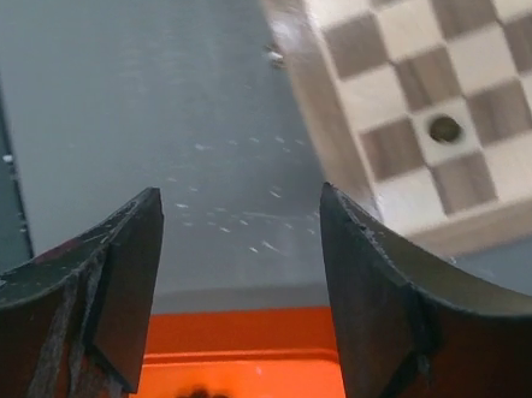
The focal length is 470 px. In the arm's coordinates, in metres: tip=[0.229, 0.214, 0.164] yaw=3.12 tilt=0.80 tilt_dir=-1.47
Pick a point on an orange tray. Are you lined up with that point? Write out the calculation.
Orange tray: at (271, 358)
Where the gripper would land, going straight down: (273, 150)
Gap right in the picture: about 0.004 m
Gap up in the picture: about -0.110 m
Picture right, in the arm's axes = (cos(yaw), sin(yaw)) = (cos(3.12), sin(3.12)) = (-1.000, 0.022)
Picture up, in the arm's axes = (-sin(yaw), cos(yaw)) = (-0.022, -1.000)
Move = gap right * picture right + gap up * picture up = 0.004 * (-1.000, 0.022) + (-0.110) * (-0.022, -1.000) = (-0.002, 0.110) m
Goal = tip + move = (0.229, 0.214) + (-0.002, 0.110) = (0.227, 0.324) m
Length of the move = sqrt((-0.002)^2 + 0.110^2) = 0.110 m
Lined up (within 0.02 m)? 0.110 >= 0.02, so no
